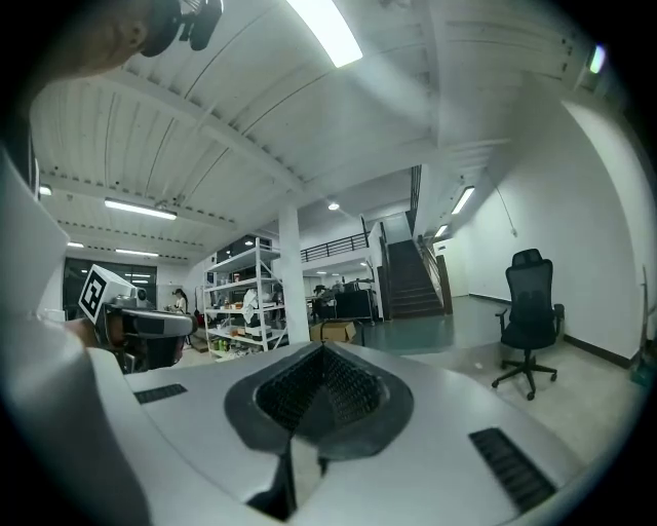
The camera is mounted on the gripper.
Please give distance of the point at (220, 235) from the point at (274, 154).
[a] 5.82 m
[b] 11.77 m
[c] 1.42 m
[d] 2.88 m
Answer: [d] 2.88 m
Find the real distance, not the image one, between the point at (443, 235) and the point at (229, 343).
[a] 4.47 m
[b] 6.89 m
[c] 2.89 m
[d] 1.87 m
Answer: [b] 6.89 m
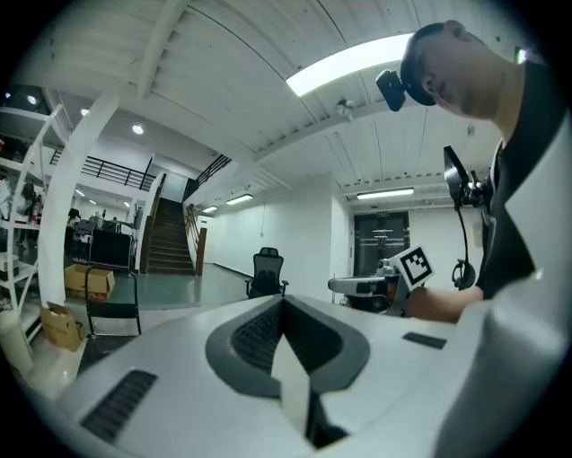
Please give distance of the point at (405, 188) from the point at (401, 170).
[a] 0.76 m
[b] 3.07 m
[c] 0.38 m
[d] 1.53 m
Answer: [c] 0.38 m
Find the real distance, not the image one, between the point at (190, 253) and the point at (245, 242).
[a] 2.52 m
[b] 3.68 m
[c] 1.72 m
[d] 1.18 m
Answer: [c] 1.72 m
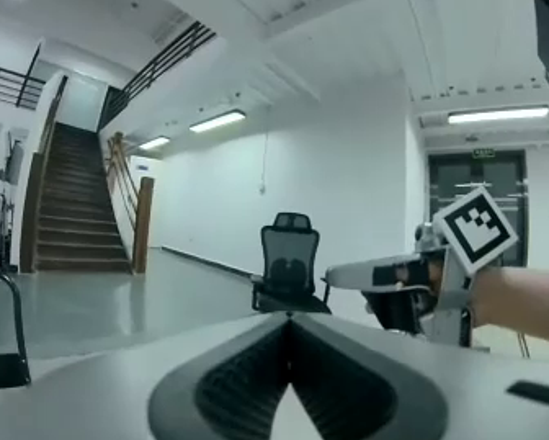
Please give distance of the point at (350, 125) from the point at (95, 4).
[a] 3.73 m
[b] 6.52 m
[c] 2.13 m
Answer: [b] 6.52 m
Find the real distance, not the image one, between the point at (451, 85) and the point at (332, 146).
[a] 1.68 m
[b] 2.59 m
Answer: [a] 1.68 m
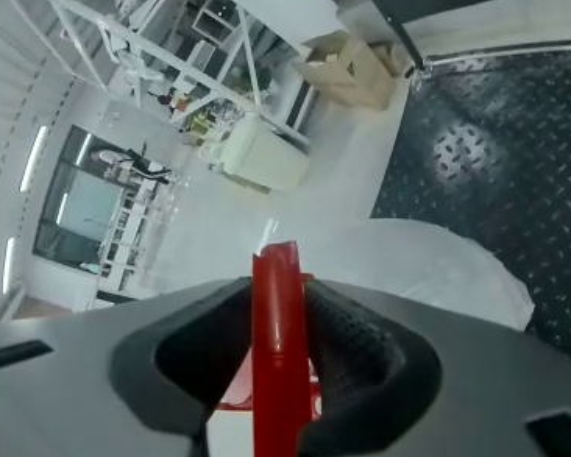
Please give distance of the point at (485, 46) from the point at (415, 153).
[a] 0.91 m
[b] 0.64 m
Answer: [b] 0.64 m
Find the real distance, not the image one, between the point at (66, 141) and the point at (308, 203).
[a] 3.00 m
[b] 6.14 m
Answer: [b] 6.14 m
